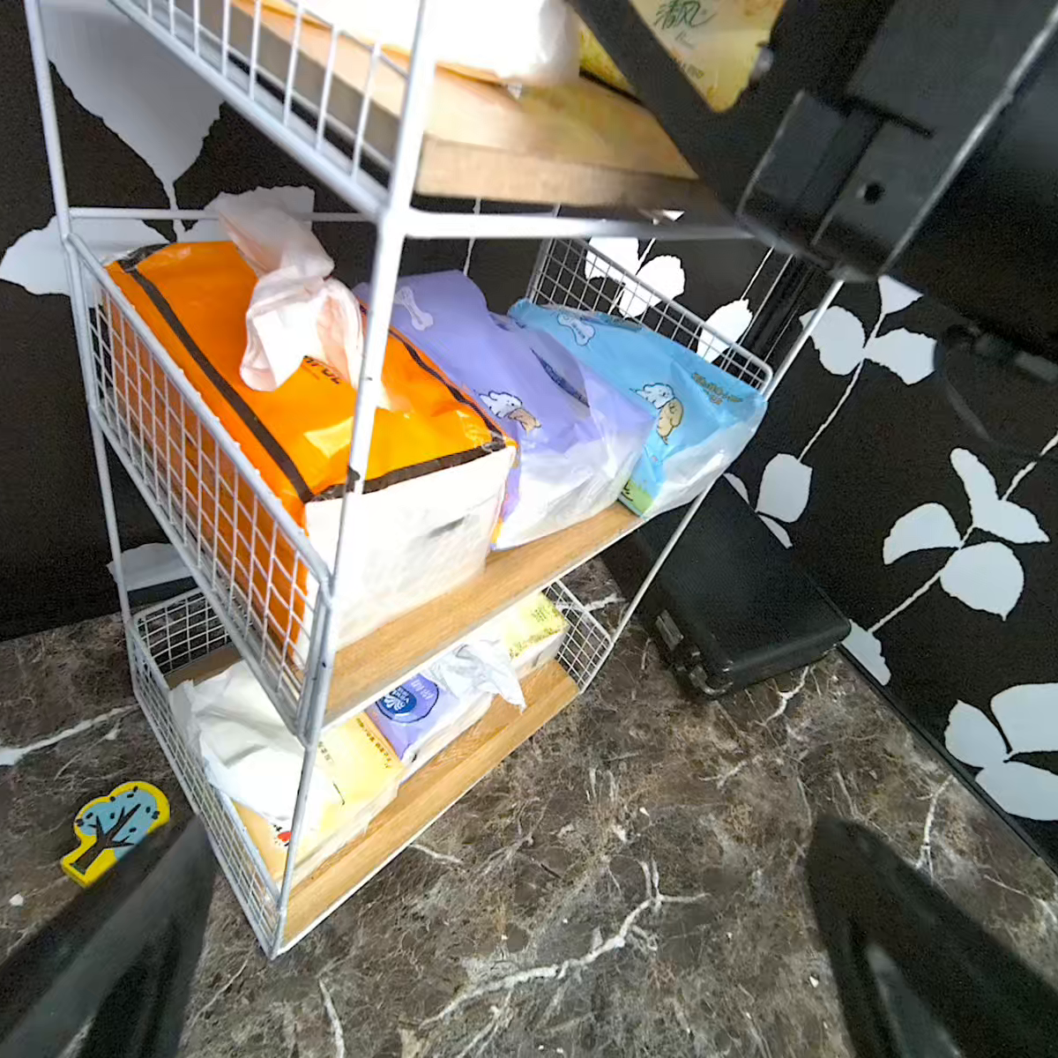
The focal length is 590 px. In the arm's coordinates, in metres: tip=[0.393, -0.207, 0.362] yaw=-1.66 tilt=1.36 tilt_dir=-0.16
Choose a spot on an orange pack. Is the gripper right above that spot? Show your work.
Orange pack: at (439, 465)
Spot straight below the gripper: below the image
Error right in the image ≈ -0.021 m
Error up in the image ≈ 0.122 m
Image right, in the arm's axes = (cos(yaw), sin(yaw)) = (cos(-1.66), sin(-1.66)) = (-0.089, -0.996)
Image up, in the arm's axes = (-sin(yaw), cos(yaw)) = (0.996, -0.089)
Move = error right · image right + error up · image up = -0.021 · (-0.089, -0.996) + 0.122 · (0.996, -0.089) = (0.123, 0.010) m
New position = tip + move = (0.393, -0.207) + (0.123, 0.010) = (0.516, -0.197) m
Distance to move = √(0.123² + 0.010²) = 0.123 m
Lined up (within 0.02 m)? 0.123 ≥ 0.02, so no
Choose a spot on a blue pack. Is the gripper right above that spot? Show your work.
Blue pack: at (709, 409)
Spot straight below the gripper: below the image
Error right in the image ≈ 0.120 m
Error up in the image ≈ 0.245 m
Image right, in the arm's axes = (cos(yaw), sin(yaw)) = (cos(-1.66), sin(-1.66)) = (-0.089, -0.996)
Image up, in the arm's axes = (-sin(yaw), cos(yaw)) = (0.996, -0.089)
Move = error right · image right + error up · image up = 0.120 · (-0.089, -0.996) + 0.245 · (0.996, -0.089) = (0.233, -0.141) m
New position = tip + move = (0.393, -0.207) + (0.233, -0.141) = (0.626, -0.348) m
Distance to move = √(0.233² + (-0.141)²) = 0.272 m
Lined up (within 0.02 m)? 0.272 ≥ 0.02, so no
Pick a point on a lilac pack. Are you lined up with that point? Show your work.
Lilac pack: at (579, 428)
Spot straight below the gripper: below the image
Error right in the image ≈ 0.039 m
Error up in the image ≈ 0.189 m
Image right, in the arm's axes = (cos(yaw), sin(yaw)) = (cos(-1.66), sin(-1.66)) = (-0.089, -0.996)
Image up, in the arm's axes = (-sin(yaw), cos(yaw)) = (0.996, -0.089)
Move = error right · image right + error up · image up = 0.039 · (-0.089, -0.996) + 0.189 · (0.996, -0.089) = (0.185, -0.056) m
New position = tip + move = (0.393, -0.207) + (0.185, -0.056) = (0.578, -0.263) m
Distance to move = √(0.185² + (-0.056)²) = 0.193 m
Lined up (within 0.02 m)? 0.193 ≥ 0.02, so no
